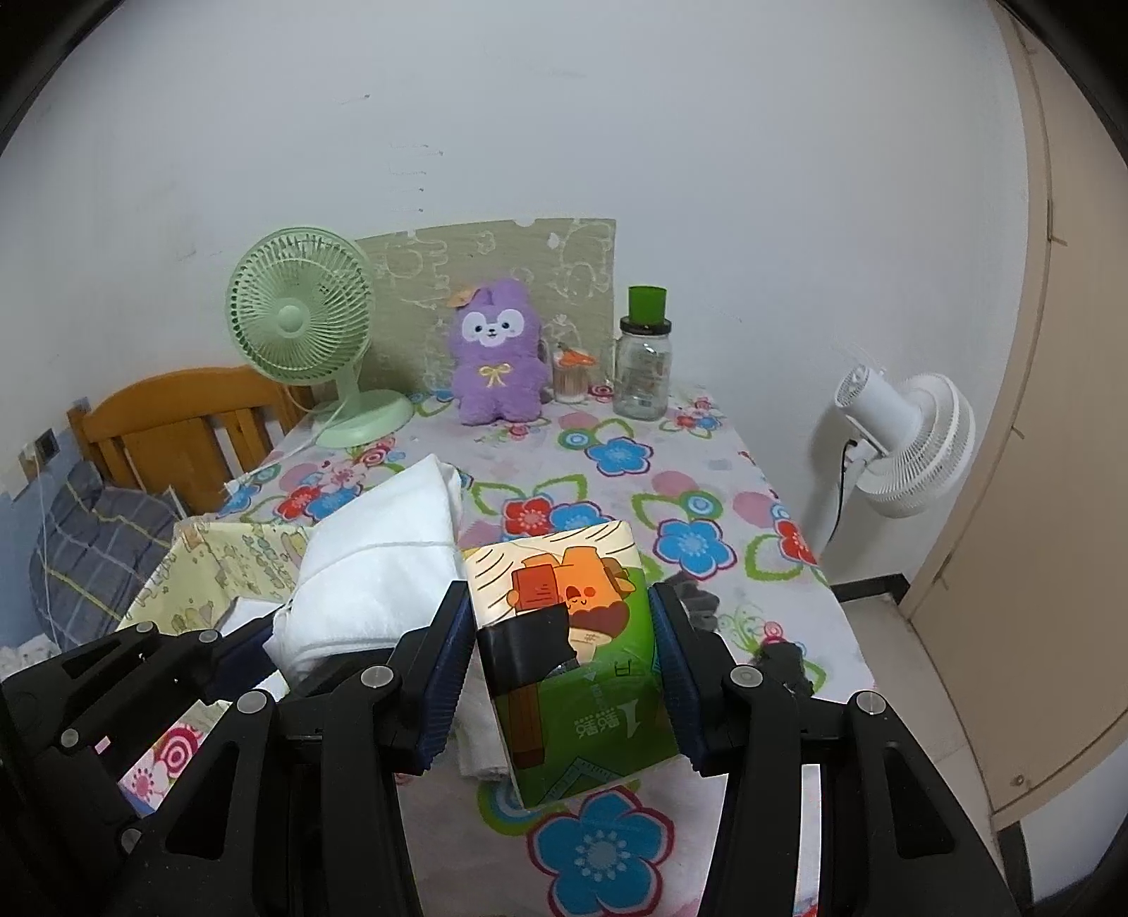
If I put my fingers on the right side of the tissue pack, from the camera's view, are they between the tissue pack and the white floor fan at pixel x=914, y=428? yes
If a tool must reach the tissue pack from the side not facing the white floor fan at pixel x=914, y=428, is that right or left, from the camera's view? left
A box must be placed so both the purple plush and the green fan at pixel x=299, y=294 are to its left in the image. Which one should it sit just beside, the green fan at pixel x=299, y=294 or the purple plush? the purple plush
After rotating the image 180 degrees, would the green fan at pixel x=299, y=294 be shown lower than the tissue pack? yes
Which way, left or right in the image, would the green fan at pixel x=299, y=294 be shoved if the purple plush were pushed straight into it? left
